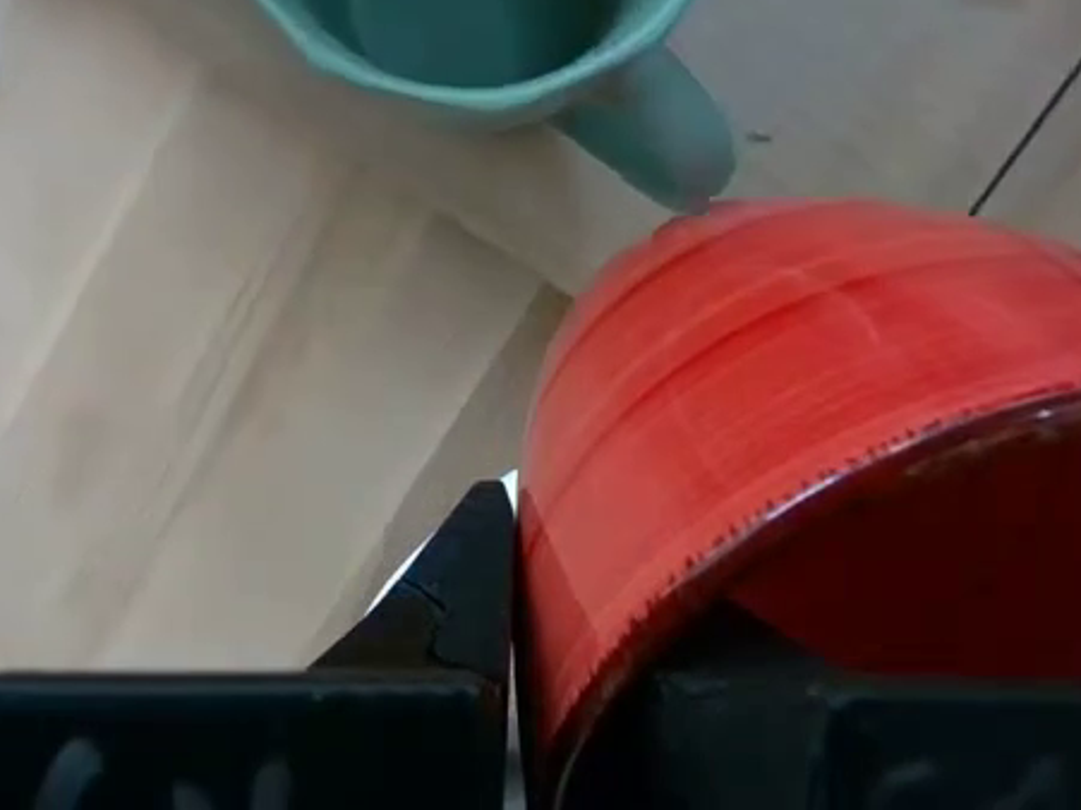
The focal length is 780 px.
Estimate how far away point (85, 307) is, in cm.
27.0
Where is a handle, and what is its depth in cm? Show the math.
Position in the image: (648, 123)
Opposite edges: (619, 174), (703, 89)
Size in pixels = sqrt((703 - 619)**2 + (174 - 89)**2) = 120 px
True size ~ 3.2 cm
Depth = focal length * true size / size in pixels = 780 * 3.2 / 120 = 20.8 cm
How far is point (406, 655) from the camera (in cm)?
6.1
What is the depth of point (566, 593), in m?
0.073
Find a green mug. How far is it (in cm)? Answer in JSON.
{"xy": [504, 34], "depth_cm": 21.7}
